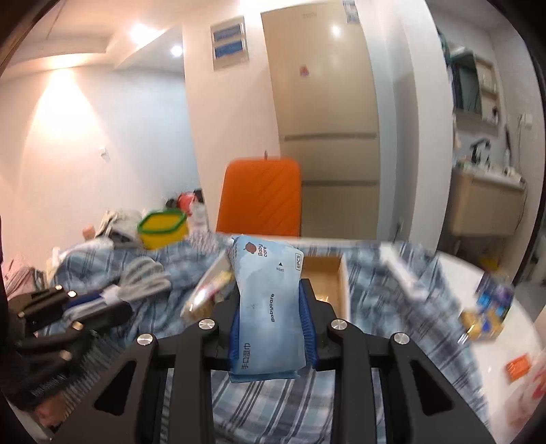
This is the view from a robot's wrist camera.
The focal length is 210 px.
(1) distance camera the box seen at <327, 277>
I need it in inches. Roughly is fine. Reply in plain English.
Solution: Relative to the camera, the box seen at <327, 277> sits at a depth of 15 inches.
(2) The spot at <426, 304> is how far from the camera (inches)? Roughly is fine. Reply in plain English.
Solution: In this image, the depth of the spot at <426, 304> is roughly 9 inches.
(3) What's the distance between the box seen at <327, 277> and the spot at <163, 151> (inches)? Roughly is fine. Reply in plain English.
Solution: The straight-line distance between the box seen at <327, 277> and the spot at <163, 151> is 124 inches.
(4) Which is nearest the camera out of the spot at <159, 359> and the spot at <374, 306>? Reply in plain English.
Solution: Of the spot at <159, 359> and the spot at <374, 306>, nearest the camera position is the spot at <159, 359>.
(5) Let me know the depth of the cloth seen at <375, 301>. I need it in inches. Roughly is fine. Reply in plain English.
Solution: The camera is separated from the cloth seen at <375, 301> by 12 inches.
(6) Is the spot at <160, 314> nearer to the camera than the spot at <277, 408>, or the other way round? Reply in plain English.
Solution: The nearer to the camera, of the spot at <277, 408> and the spot at <160, 314>, is the spot at <277, 408>.
(7) How far is the spot at <199, 128> from me, looking through this camera (inches)? Roughly is fine. Reply in plain English.
Solution: The distance from the camera to the spot at <199, 128> is 62 inches.
(8) Tell me the distance from the viewpoint to the spot at <163, 151>. I need it in inches. Roughly is fine. Reply in plain English.
Solution: The z-distance from the camera to the spot at <163, 151> is 105 inches.
